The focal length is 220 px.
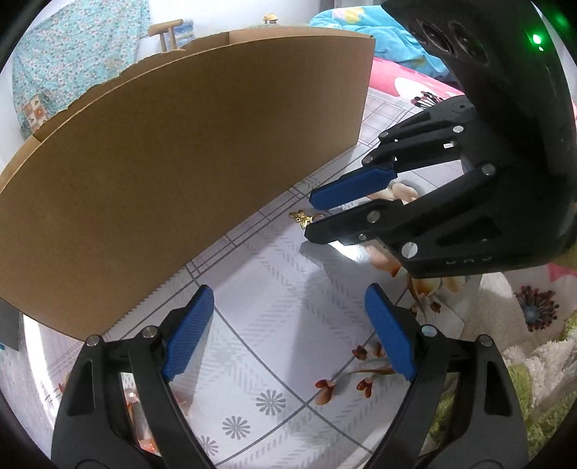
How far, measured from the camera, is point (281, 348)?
10.7cm

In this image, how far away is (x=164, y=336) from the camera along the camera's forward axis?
0.229 feet

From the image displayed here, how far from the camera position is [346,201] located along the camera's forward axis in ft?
0.485

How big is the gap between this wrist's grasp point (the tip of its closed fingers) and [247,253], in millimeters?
36

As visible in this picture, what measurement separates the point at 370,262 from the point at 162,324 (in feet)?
0.408

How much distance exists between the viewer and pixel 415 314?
11.4 centimetres

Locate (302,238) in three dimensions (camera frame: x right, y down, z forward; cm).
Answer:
(0.8, 0.6, 14.8)

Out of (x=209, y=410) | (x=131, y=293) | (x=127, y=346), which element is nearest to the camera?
(x=127, y=346)

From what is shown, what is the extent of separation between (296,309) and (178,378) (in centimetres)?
8.3

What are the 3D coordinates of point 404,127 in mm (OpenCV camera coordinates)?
(76, -69, 123)

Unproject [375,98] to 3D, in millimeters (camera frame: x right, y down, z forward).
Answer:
(118, -184, 255)

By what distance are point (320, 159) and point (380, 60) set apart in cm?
53.4

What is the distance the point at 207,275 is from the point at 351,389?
0.360 ft

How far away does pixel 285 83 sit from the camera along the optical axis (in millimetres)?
99

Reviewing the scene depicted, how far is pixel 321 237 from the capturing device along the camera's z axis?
0.134 m

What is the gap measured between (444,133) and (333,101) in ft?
0.267

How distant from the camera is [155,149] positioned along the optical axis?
74 mm

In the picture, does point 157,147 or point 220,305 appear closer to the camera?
point 157,147

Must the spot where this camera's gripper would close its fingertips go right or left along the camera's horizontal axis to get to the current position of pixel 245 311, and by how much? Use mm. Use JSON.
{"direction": "left", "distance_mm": 26}

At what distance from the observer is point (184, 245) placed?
124 millimetres

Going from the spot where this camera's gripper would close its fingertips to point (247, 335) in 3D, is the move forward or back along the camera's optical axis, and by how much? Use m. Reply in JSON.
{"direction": "back", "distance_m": 0.019}

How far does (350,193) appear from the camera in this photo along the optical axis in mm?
141

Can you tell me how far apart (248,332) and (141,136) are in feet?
0.359

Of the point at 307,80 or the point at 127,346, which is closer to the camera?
the point at 127,346

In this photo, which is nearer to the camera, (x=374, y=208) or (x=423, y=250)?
(x=423, y=250)

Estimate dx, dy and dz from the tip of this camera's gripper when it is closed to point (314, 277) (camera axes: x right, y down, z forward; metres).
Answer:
(0.015, -0.006, 0.001)

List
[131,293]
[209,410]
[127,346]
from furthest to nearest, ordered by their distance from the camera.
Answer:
1. [131,293]
2. [209,410]
3. [127,346]
